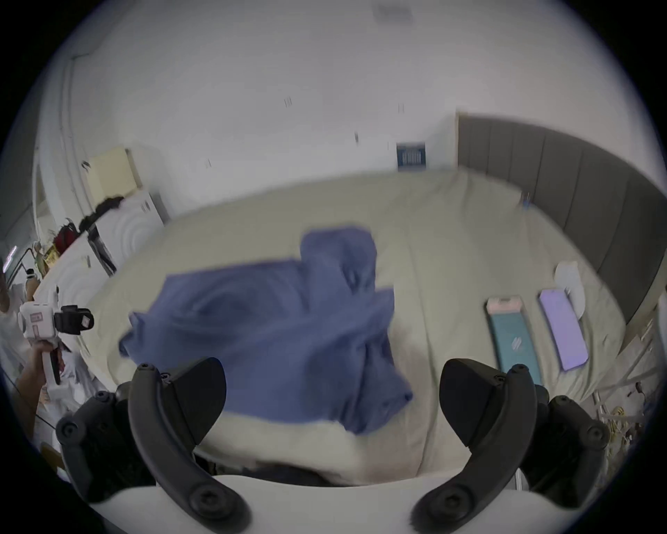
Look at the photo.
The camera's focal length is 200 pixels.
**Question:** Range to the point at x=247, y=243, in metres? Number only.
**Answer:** 0.584

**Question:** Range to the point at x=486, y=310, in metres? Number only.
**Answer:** 0.272

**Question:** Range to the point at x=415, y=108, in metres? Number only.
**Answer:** 0.801

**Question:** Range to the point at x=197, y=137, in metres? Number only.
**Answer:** 0.960

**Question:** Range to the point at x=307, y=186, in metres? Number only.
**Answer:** 1.001

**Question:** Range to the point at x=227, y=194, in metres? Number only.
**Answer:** 1.239

